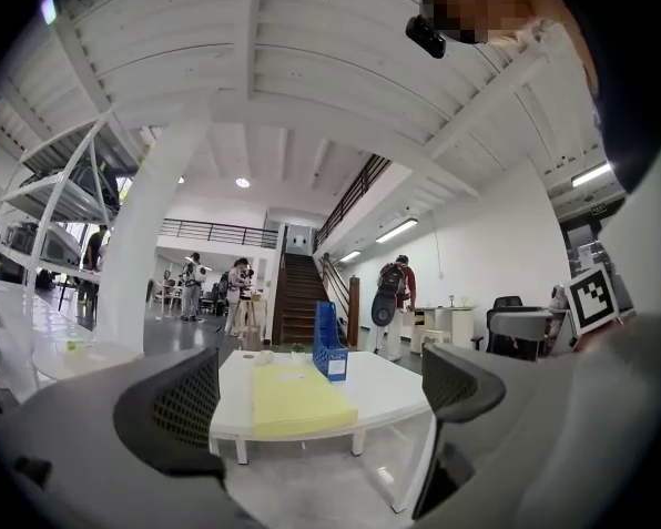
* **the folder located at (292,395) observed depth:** 380mm
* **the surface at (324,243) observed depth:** 5493mm
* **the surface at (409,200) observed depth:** 2750mm
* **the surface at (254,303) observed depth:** 2690mm
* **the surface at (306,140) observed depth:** 5166mm
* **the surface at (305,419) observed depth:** 282mm
